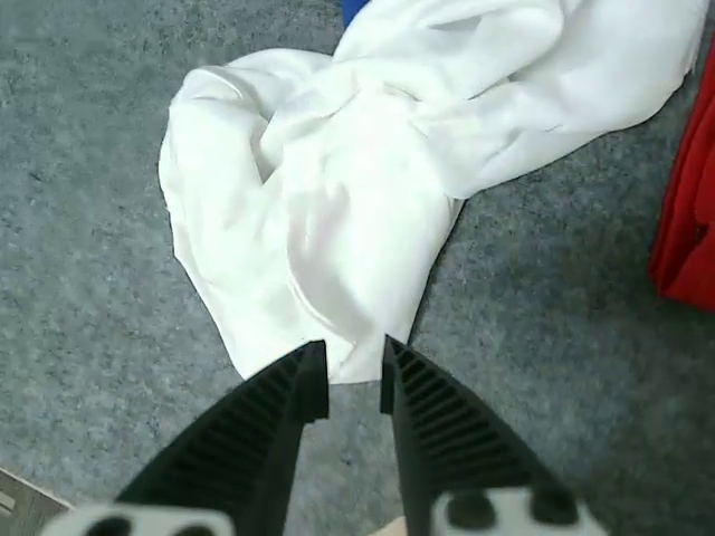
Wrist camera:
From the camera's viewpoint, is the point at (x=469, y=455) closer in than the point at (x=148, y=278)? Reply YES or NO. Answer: YES
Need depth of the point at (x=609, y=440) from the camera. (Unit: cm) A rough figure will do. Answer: 23 cm
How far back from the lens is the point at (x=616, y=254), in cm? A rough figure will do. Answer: 23 cm
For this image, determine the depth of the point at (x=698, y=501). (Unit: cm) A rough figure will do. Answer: 22 cm
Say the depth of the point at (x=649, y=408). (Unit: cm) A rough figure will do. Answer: 23 cm
